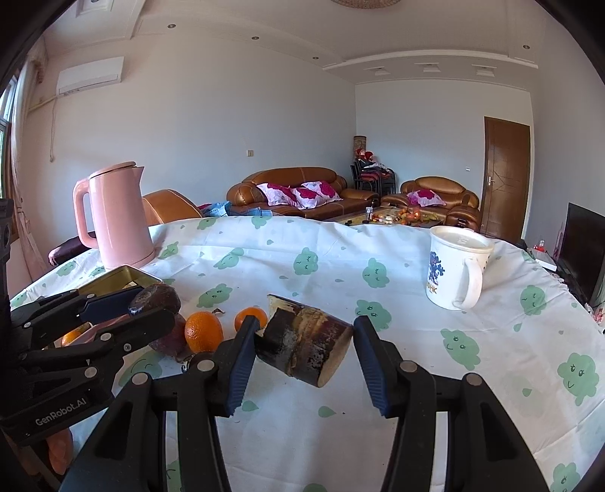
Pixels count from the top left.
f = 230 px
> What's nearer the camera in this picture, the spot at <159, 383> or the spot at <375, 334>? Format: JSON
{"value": "spot at <159, 383>"}
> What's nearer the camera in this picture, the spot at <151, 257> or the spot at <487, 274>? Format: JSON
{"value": "spot at <487, 274>"}
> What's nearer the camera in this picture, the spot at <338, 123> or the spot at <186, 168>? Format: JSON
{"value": "spot at <186, 168>"}
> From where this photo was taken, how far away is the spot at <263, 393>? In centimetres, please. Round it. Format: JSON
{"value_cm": 17}
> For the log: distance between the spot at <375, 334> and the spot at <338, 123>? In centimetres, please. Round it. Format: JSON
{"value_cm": 454}
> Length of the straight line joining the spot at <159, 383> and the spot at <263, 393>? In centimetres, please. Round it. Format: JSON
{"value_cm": 13}
